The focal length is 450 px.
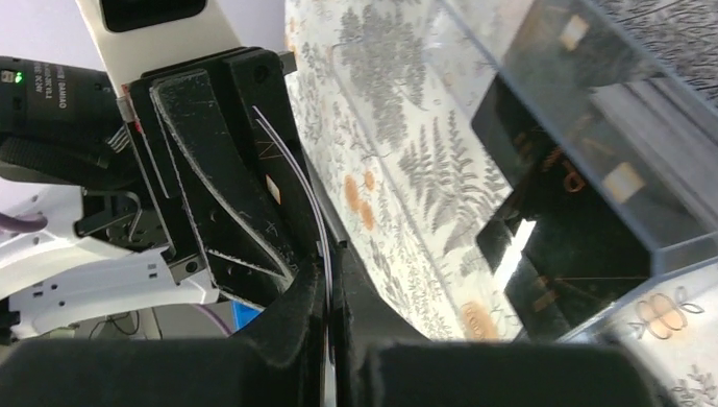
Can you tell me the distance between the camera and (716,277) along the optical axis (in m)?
0.15

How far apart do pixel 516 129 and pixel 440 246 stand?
0.388ft

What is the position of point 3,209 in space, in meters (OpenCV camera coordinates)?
(-0.576, 0.009, 0.691)

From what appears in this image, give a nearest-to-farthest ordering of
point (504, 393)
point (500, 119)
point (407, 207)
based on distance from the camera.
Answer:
1. point (504, 393)
2. point (500, 119)
3. point (407, 207)

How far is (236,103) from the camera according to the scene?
0.18 meters

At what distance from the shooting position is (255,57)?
17.9cm

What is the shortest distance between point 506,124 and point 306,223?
11.5cm

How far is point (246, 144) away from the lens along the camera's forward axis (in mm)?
181

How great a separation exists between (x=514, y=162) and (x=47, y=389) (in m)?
0.22

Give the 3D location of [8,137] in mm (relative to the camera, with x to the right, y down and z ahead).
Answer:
(-167, -31, 203)

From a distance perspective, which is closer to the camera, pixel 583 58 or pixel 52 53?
pixel 583 58

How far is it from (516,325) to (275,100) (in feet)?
0.59

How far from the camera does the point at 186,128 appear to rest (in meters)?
0.17

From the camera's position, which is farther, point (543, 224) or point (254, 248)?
point (254, 248)

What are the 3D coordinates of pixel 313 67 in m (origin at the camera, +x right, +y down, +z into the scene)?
(-0.053, -0.154, 0.508)

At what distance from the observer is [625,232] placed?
0.441 ft

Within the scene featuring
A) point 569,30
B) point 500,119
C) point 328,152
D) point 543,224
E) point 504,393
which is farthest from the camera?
point 328,152

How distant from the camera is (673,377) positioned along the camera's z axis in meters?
0.17

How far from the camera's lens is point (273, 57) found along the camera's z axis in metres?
0.18

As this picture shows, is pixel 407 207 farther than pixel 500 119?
Yes

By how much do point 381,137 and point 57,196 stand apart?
248 millimetres

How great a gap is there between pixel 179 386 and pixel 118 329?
1041 millimetres

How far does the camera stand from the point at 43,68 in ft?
0.70
